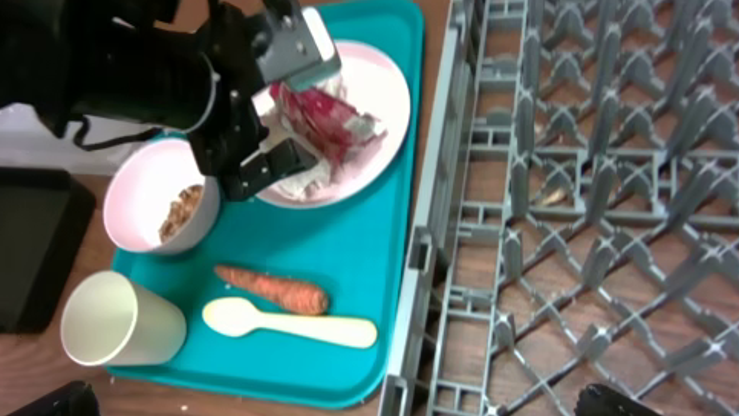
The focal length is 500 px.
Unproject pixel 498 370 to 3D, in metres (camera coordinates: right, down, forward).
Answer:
(0.094, 0.120, 0.366)

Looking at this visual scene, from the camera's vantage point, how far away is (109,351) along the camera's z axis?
15.40 inches

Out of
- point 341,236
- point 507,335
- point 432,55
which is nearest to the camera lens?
point 507,335

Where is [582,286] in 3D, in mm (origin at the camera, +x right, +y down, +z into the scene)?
(151, 56, 361)

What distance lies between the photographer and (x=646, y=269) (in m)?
0.360

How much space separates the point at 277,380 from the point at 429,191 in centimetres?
21.1

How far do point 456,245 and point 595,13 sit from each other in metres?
0.244

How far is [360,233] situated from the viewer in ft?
1.454

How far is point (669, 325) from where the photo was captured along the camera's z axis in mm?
353

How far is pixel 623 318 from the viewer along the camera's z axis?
0.359 m

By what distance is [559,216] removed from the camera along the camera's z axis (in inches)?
15.50

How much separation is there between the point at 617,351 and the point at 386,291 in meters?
0.173

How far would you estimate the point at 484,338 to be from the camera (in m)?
0.376

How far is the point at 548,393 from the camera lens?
335mm

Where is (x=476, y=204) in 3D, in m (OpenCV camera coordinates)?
(0.086, -0.003, 0.410)

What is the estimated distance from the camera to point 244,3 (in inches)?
24.38

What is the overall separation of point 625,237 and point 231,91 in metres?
0.294

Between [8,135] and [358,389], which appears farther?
[8,135]

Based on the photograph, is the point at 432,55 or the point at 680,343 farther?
the point at 432,55

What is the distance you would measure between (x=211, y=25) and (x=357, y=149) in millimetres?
174

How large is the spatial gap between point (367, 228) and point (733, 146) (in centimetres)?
28.0

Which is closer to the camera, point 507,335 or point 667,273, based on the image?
point 507,335

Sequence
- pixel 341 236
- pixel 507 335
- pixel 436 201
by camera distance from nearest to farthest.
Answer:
pixel 507 335 → pixel 436 201 → pixel 341 236
